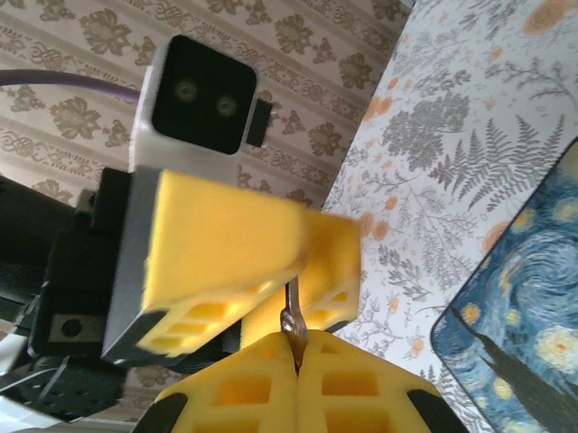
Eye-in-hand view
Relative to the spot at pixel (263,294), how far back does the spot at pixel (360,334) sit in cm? 35.6 cm
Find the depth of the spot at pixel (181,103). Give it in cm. 14.3 cm
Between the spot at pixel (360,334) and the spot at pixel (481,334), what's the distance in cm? 23.1 cm
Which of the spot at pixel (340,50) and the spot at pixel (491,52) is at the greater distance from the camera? the spot at pixel (340,50)
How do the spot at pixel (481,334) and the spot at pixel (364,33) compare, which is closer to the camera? the spot at pixel (481,334)
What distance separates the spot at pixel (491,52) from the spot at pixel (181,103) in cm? 39.9 cm
